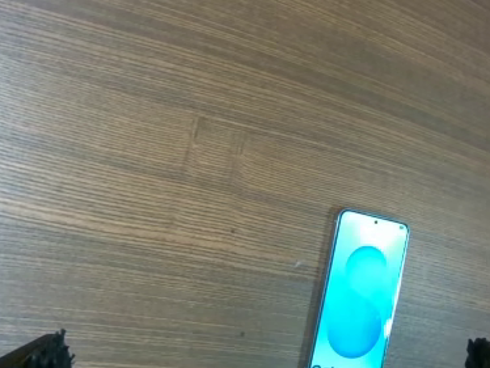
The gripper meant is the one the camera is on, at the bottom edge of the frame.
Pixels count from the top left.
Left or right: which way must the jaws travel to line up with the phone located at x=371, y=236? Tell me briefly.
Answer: Right, no doubt.
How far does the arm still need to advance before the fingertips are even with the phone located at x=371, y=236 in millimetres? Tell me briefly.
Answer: That'd be 241mm.
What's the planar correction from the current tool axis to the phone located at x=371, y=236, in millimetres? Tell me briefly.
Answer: It's 79mm right and 104mm down.
